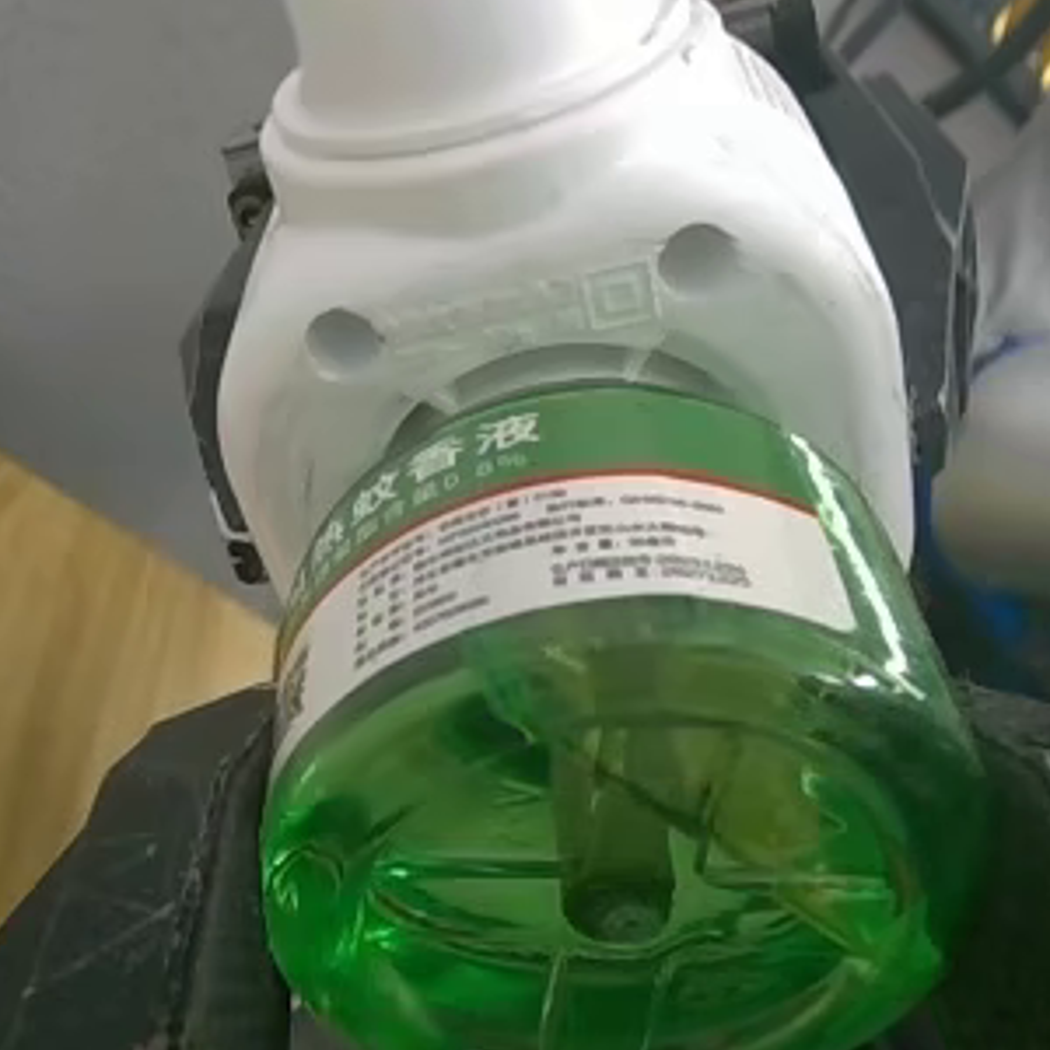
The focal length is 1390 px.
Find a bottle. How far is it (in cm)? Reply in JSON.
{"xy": [628, 803], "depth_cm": 7.4}
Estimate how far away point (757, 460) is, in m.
0.086
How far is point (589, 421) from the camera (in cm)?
8.6
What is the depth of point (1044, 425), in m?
0.343
